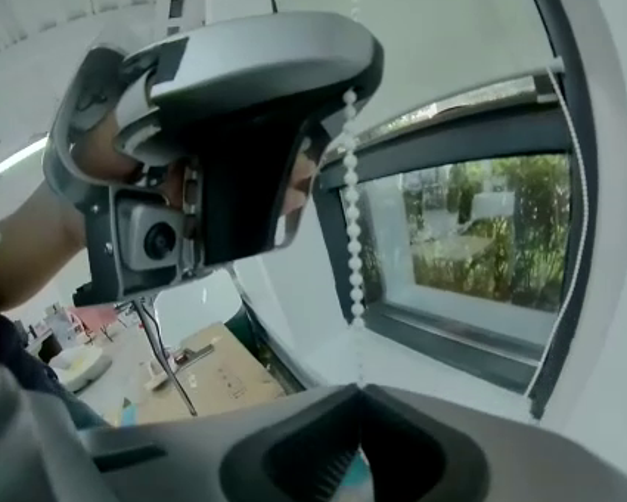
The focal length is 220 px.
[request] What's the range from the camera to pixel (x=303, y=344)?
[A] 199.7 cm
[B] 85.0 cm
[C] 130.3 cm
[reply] B
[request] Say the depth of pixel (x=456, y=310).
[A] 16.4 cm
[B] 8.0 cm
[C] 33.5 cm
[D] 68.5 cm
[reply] D
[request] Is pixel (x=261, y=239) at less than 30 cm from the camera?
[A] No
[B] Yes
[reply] B
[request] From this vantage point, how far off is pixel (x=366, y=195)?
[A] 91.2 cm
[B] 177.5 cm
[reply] A
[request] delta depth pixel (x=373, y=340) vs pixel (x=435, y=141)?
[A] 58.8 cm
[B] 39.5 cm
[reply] B
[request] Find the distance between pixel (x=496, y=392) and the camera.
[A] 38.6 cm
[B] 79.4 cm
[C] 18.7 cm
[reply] A
